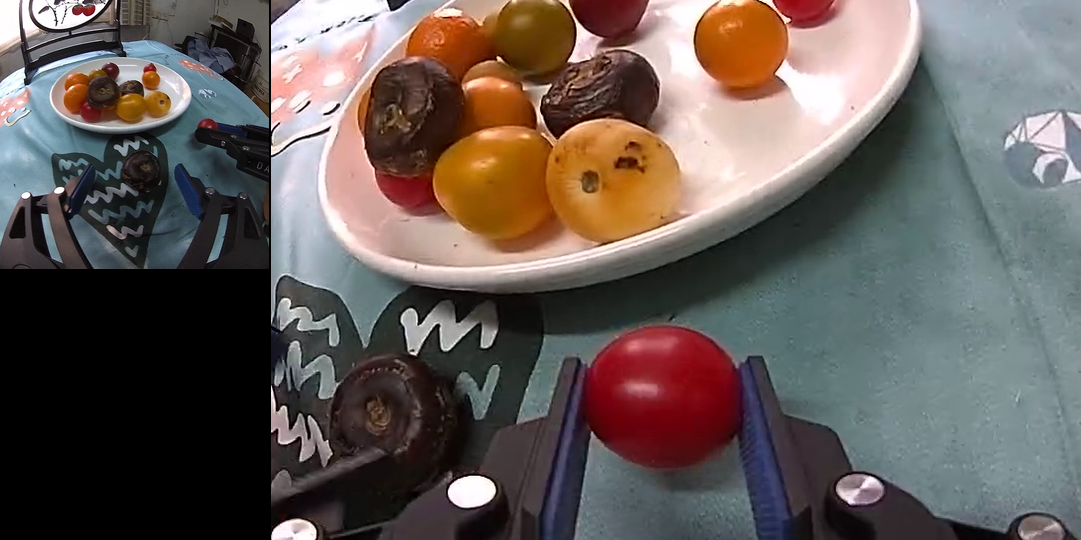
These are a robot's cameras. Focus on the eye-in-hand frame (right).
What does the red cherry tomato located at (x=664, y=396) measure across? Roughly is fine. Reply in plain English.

Around 3 cm, I'd say.

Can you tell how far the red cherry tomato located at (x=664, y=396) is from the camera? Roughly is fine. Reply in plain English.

Close to 11 cm.

